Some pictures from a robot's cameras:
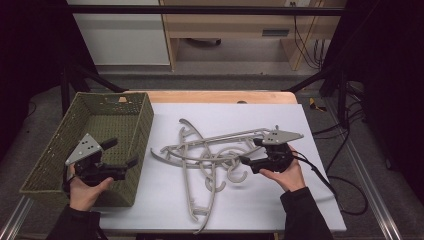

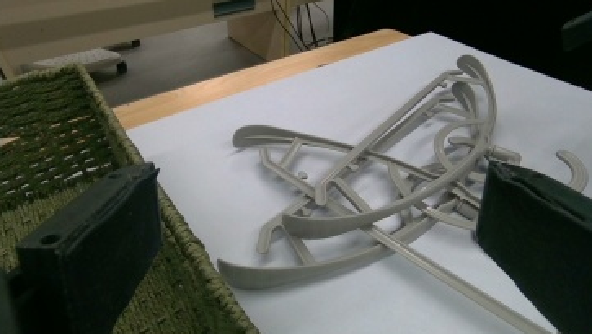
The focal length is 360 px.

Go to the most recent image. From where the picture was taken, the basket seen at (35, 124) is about two hundred ninety-three millimetres away.
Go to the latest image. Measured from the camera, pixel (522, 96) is five hundred fourteen millimetres away.
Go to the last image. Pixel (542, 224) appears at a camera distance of seventy-five millimetres.
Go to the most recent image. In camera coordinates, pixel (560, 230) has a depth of seventy-one millimetres.
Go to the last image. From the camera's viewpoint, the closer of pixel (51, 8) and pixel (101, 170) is pixel (101, 170).
